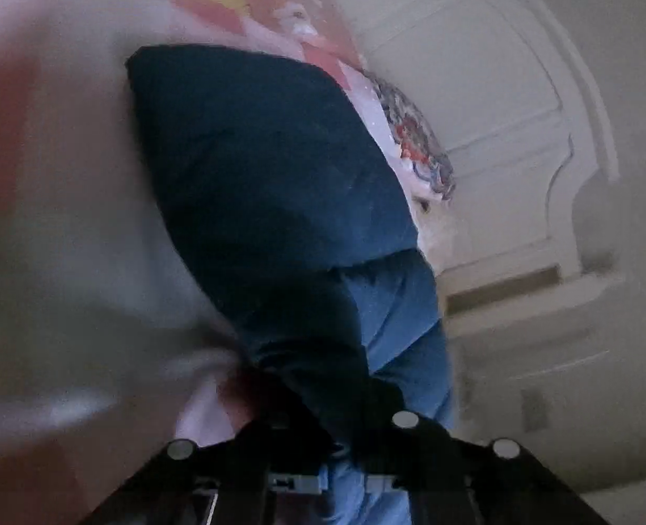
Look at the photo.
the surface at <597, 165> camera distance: 613 mm
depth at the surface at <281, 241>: 114 mm
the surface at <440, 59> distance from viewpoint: 792 mm
